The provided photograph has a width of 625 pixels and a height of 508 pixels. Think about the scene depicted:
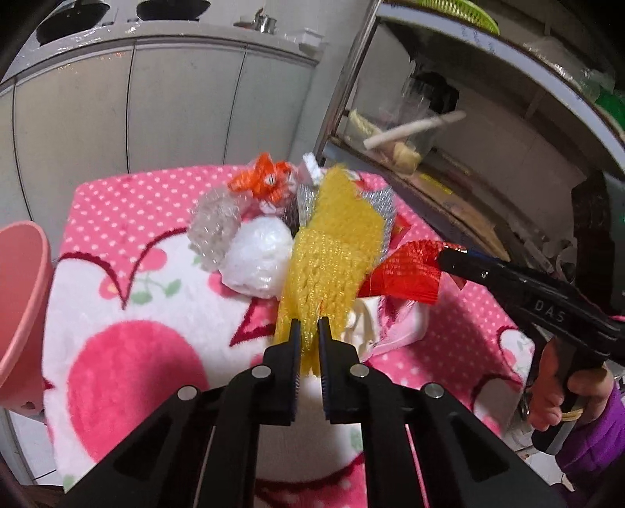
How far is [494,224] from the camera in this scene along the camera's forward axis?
466 millimetres

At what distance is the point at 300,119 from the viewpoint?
993 mm

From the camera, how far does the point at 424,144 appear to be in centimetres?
45.6

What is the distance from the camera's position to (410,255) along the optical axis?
16.4cm

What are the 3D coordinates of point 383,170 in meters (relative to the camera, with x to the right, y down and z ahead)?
(0.148, -0.196, 0.454)

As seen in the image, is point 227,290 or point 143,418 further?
point 227,290

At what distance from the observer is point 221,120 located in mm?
723

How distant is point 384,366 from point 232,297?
13.3cm

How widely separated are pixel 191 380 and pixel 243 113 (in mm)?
940

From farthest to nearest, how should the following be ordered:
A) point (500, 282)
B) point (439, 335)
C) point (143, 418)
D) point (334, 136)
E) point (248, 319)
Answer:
point (334, 136), point (439, 335), point (248, 319), point (500, 282), point (143, 418)

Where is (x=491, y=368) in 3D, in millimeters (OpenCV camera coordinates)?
(204, 117, 197)

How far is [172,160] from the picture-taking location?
0.69m

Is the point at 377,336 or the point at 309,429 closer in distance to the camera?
the point at 309,429

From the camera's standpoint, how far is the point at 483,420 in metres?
0.15

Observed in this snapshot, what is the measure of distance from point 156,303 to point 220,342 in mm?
58

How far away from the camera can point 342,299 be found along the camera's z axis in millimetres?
140

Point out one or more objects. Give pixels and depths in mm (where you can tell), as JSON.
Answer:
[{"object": "clear bubble wad", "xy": [213, 227]}, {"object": "white bag", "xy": [260, 254], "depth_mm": 158}, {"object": "orange scrap", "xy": [266, 178], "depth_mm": 213}]

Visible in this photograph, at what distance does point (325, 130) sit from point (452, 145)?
48.0 cm
